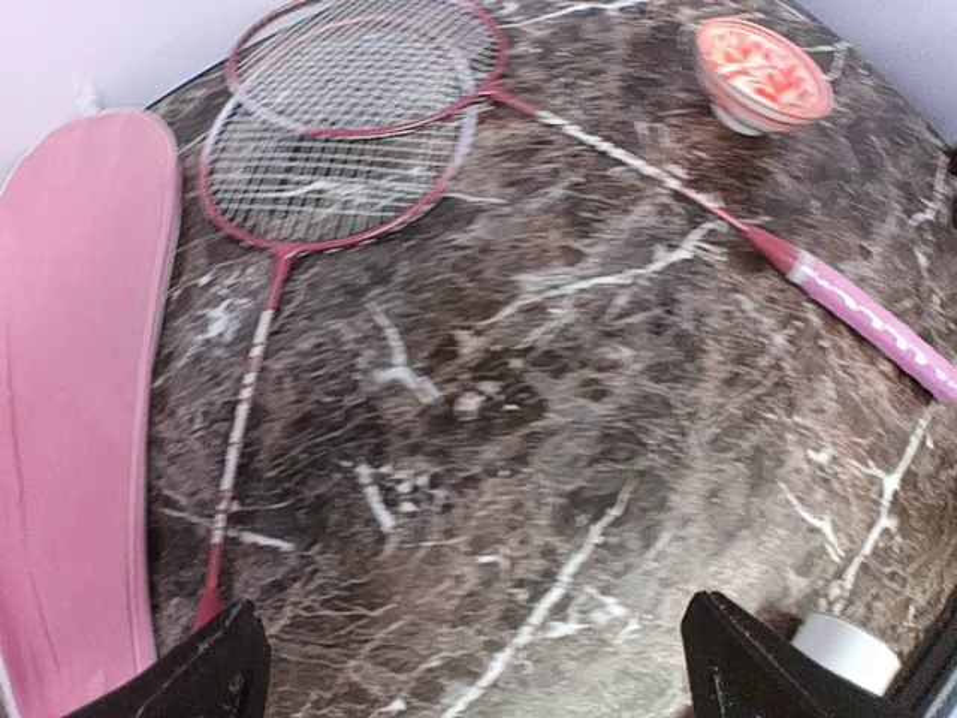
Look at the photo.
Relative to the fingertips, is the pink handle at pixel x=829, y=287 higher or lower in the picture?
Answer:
higher
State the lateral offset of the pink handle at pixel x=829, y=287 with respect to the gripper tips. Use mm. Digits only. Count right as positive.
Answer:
236
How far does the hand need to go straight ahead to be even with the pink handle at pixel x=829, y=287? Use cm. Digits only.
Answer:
21.2
